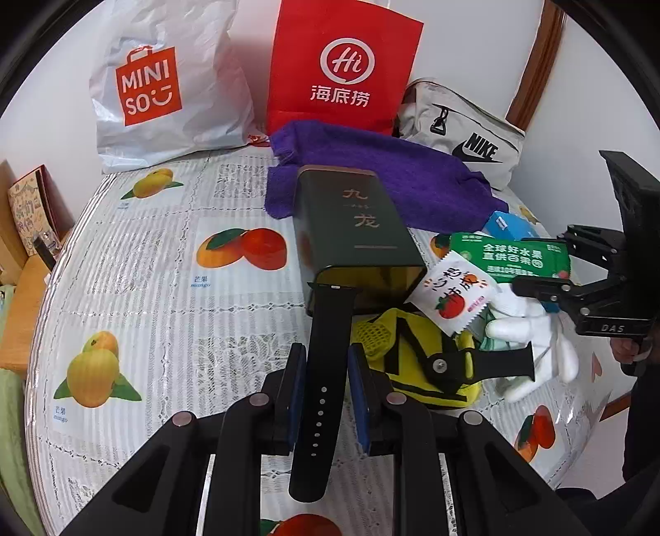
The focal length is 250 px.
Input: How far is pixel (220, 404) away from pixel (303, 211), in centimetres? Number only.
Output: 14.7
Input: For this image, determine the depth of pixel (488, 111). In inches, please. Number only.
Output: 14.2
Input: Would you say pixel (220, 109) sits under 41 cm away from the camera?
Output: yes
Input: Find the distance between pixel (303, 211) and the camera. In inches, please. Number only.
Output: 7.2
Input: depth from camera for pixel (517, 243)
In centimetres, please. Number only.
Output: 17.4
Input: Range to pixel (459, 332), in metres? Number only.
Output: 0.165
